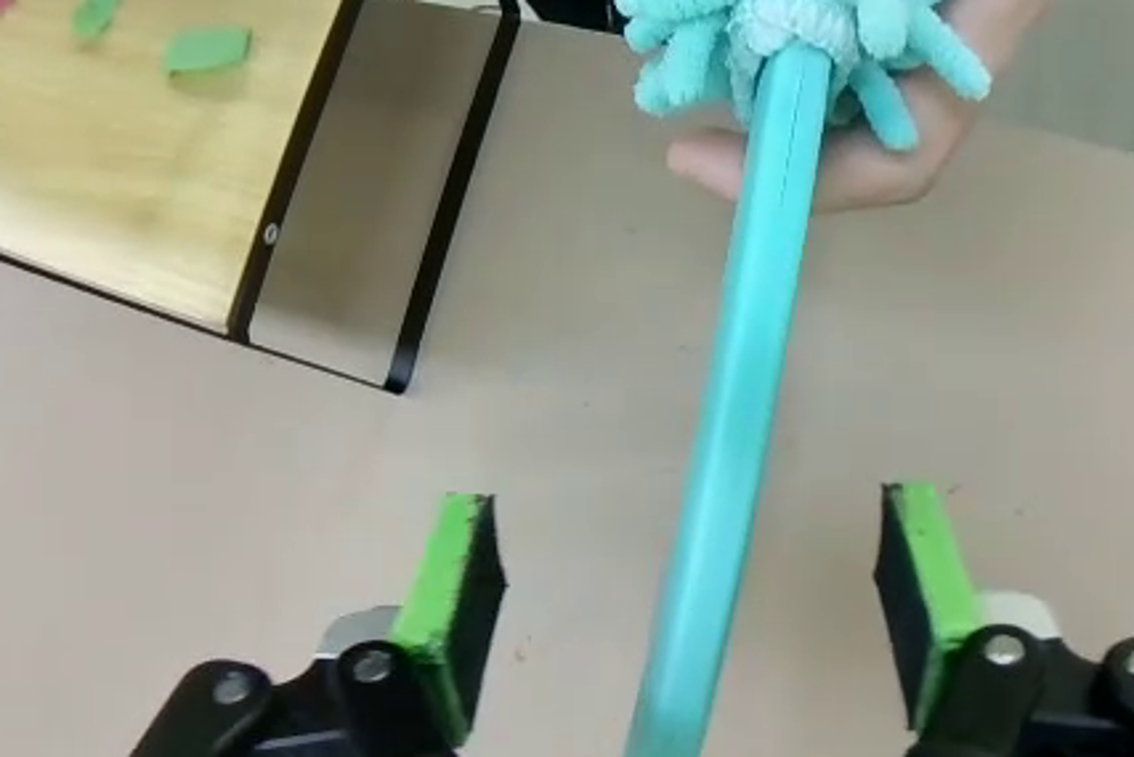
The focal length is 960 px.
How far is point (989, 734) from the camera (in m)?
0.08
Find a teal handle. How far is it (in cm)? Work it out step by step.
Pixel: (787, 126)
Endpoints: (696, 437), (766, 451)
Apparent size = sqrt((766 - 696)**2 + (451 - 437)**2) = 71 px
Actual size ~ 1.1 cm
Distance from the camera = focal length * actual size / apparent size = 960 * 1.1 / 71 = 14.9 cm
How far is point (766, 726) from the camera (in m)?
0.40
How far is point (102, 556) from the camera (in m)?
0.45
